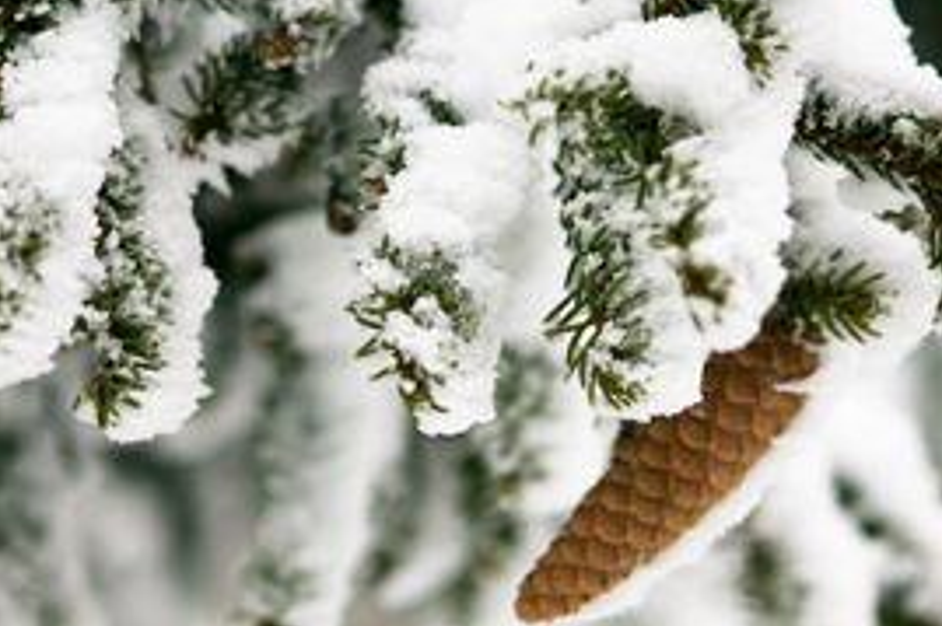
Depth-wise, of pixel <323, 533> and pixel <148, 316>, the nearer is pixel <148, 316>.
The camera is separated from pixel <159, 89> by 67.1 centimetres.
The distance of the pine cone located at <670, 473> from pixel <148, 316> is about 15.1 centimetres.
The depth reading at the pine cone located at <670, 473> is 63.3 centimetres.
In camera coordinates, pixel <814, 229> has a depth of 61.3 centimetres.
